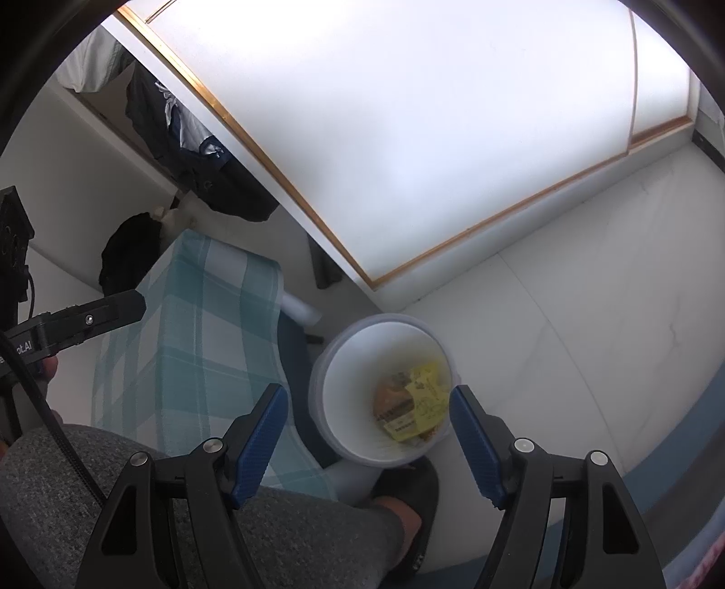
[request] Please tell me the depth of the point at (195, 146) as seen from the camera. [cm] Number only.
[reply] 28.1
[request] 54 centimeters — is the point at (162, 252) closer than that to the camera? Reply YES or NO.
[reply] NO
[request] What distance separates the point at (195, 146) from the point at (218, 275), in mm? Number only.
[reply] 198
